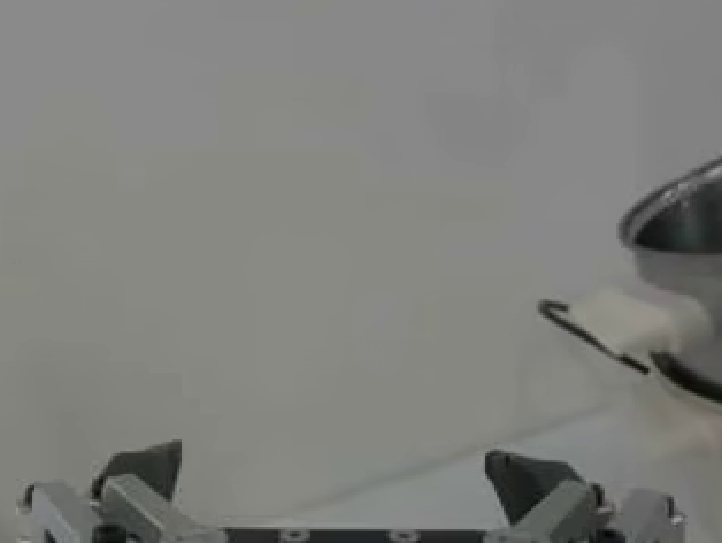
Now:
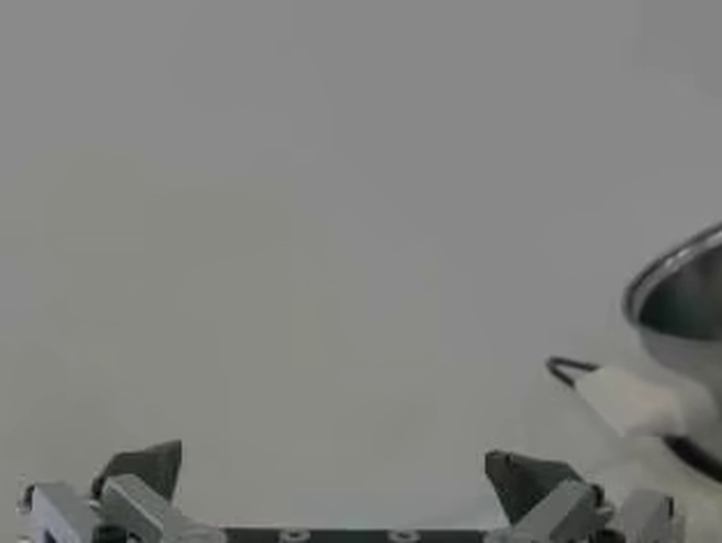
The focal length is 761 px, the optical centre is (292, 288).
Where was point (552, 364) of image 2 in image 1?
[544, 307]
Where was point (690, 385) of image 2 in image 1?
[685, 302]
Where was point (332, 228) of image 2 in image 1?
[325, 169]
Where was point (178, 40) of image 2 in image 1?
out of view
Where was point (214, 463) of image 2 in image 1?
[204, 406]
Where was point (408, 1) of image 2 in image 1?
out of view
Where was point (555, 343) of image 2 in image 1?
[548, 289]
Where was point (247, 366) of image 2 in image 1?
[237, 309]
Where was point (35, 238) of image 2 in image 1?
[24, 175]
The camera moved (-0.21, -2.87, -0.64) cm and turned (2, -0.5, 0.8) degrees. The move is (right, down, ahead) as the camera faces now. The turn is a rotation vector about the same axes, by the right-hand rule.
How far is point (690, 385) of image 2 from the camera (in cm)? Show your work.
Match in image 1: (685, 302)
Lens distortion: small
Without the rotation = (685, 302) rotated by (-2, 0.5, -0.8) degrees = (694, 323)
Disparity in y = 323 - 385 = -62 px
Pixels from centre = 323 - 288 = 35 px
Depth = (focal length · move down - pixels from centre · move ahead) / disparity = (761 · (-2.87) - 35 · (-0.64)) / (-62) = (-2184.07 - (-22.4)) / (-62) = -2161.67 / (-62) = 34.9 cm
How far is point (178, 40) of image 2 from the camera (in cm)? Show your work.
Match in image 1: out of view, so can't triangulate
Depth by eye ≈ 66.7 cm
